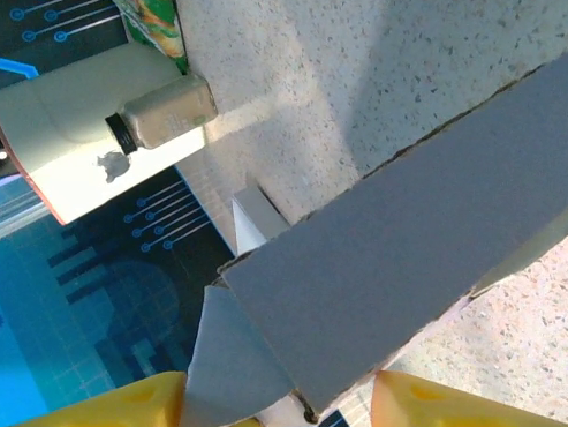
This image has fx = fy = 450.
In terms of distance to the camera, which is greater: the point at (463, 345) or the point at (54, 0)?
point at (54, 0)
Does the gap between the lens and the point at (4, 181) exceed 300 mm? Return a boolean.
true
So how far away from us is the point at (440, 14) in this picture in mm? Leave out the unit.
177
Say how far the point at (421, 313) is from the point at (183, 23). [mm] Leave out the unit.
421
